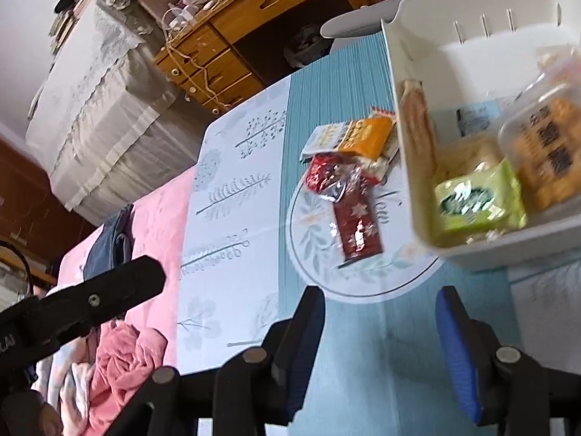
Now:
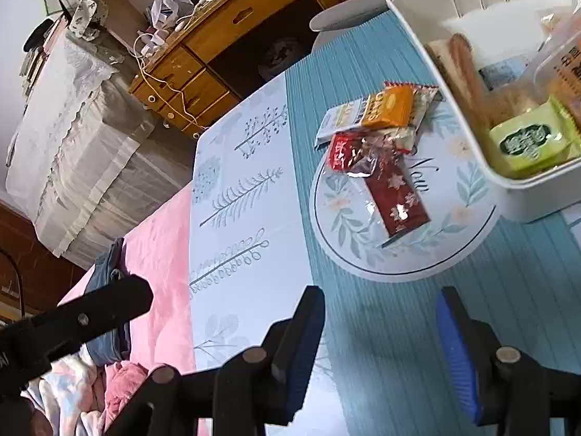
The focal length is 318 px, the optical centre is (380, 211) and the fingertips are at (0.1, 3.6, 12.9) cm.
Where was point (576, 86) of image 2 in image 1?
[536, 150]
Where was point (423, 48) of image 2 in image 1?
[395, 88]
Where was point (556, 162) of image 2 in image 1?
[494, 228]
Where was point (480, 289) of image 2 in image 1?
[412, 325]
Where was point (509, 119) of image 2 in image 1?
[459, 177]
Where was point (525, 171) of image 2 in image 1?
[457, 234]
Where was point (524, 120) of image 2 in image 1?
[472, 181]
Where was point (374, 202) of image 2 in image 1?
[337, 226]
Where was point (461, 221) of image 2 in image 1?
[409, 258]
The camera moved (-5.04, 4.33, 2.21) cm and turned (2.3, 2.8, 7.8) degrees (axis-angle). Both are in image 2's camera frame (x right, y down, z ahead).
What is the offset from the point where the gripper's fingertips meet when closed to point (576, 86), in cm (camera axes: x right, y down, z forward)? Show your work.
In image 1: (536, 150)
Lens distortion: too large to triangulate
Estimated depth ≈ 19.2 cm
Right of the camera ≈ 14.7 cm
Down from the camera ≈ -9.4 cm
Offset = (right, down, depth) - fingertips = (14.7, -9.4, 19.2) - (0.1, 3.6, 12.9) = (14.6, -13.0, 6.3) cm
Between the fingers? no
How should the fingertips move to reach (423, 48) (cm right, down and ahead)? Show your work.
In image 1: (395, 88)
Lens distortion: too large to triangulate
Estimated depth ≈ 24.4 cm
Right of the camera ≈ 3.7 cm
Down from the camera ≈ -13.9 cm
Offset = (right, down, depth) - fingertips = (3.7, -13.9, 24.4) - (0.1, 3.6, 12.9) = (3.6, -17.5, 11.5) cm
Between the fingers? no
